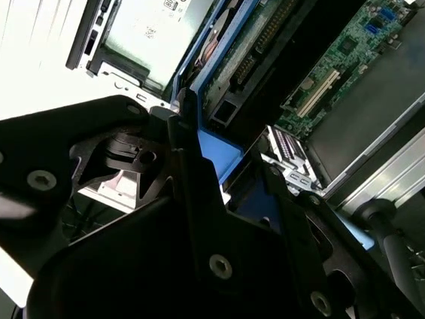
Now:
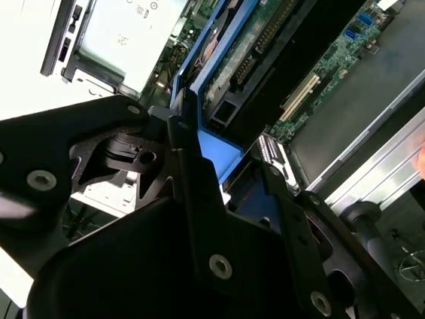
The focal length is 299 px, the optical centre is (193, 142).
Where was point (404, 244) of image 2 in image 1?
[409, 243]
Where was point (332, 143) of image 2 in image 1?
[355, 138]
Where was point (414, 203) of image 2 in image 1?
[419, 202]
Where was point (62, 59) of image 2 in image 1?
[88, 52]
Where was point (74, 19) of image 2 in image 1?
[102, 11]
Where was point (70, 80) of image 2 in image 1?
[95, 74]
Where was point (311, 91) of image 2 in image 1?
[330, 87]
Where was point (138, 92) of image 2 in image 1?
[163, 86]
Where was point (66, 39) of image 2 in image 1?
[93, 32]
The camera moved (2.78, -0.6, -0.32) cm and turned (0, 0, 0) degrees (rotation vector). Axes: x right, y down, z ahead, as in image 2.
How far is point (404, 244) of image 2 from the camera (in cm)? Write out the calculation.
Match in image 1: (409, 243)
Lens distortion: small
Corrected for the turn = (409, 243) rotated by (0, 0, 0) degrees = (409, 243)
Parallax in x = 409 - 404 = 5 px, too small to triangulate
Depth by eye ≈ 168.8 cm
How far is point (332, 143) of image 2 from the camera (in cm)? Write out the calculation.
Match in image 1: (355, 138)
Lens distortion: small
Corrected for the turn = (355, 138) rotated by (0, 0, 0) degrees = (355, 138)
Parallax in x = 355 - 332 = 23 px
Pixels from centre = 355 - 193 = 162 px
Depth = (focal length × move right - pixels from centre × move ahead) / parallax = (299 × 2.78 - 162 × (-0.32)) / 23 = (831.22 - (-51.84)) / 23 = 883.06 / 23 = 38.4 cm
